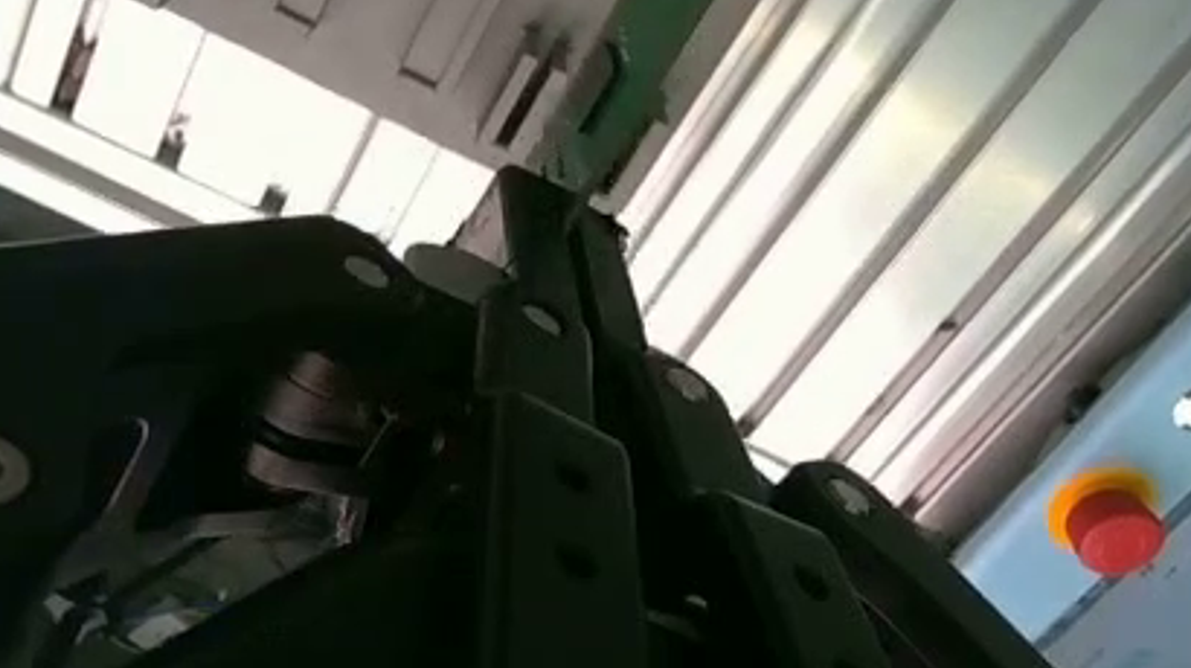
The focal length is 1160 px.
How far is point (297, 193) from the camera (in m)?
0.413
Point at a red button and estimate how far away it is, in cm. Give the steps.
Position in the image: (1116, 532)
Edges: (1096, 492), (1134, 570)
Size in pixels = sqrt((1134 - 1096)^2 + (570 - 492)^2) = 87 px
Real size: about 2.9 cm
Depth = focal length * real size / size in pixels = 1160 * 2.9 / 87 = 38.7 cm
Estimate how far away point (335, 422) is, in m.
0.115
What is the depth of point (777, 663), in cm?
8.5
